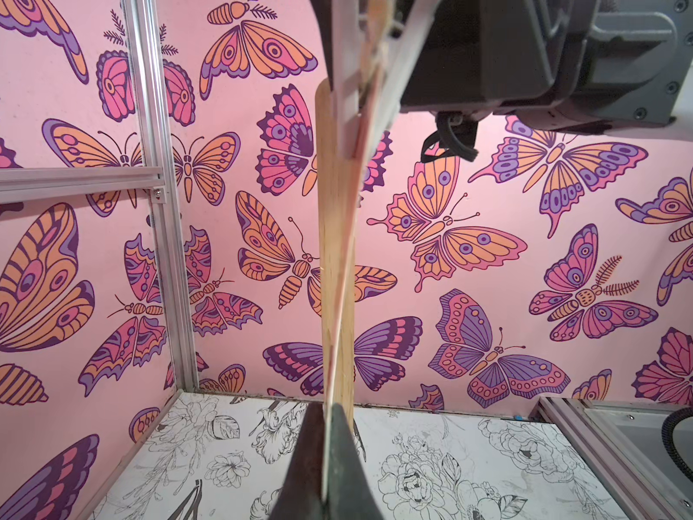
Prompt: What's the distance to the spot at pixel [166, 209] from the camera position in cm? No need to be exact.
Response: 51 cm

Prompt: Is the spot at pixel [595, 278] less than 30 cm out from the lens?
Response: no

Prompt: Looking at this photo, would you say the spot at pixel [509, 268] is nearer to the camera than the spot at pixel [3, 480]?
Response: no

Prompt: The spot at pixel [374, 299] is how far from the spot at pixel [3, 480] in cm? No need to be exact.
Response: 53 cm

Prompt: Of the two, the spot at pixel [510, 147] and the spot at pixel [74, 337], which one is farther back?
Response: the spot at pixel [510, 147]

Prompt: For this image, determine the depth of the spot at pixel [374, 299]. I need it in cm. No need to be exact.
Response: 57 cm

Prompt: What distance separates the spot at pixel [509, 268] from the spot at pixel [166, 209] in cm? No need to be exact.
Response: 63 cm

